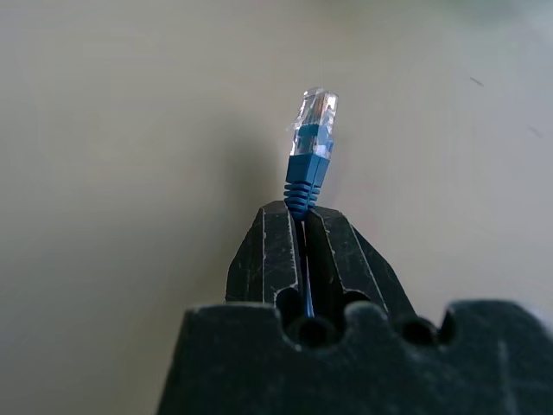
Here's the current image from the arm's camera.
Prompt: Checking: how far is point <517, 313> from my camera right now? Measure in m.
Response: It's 0.059 meters away.

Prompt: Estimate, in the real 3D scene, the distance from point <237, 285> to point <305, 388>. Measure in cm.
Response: Roughly 2.3 centimeters in a straight line.

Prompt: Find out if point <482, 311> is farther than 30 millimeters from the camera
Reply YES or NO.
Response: YES

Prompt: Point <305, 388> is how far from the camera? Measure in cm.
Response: It's 5.0 centimeters away.

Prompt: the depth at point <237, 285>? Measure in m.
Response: It's about 0.066 meters away.

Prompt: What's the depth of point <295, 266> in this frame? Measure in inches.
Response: I'd estimate 2.6 inches.

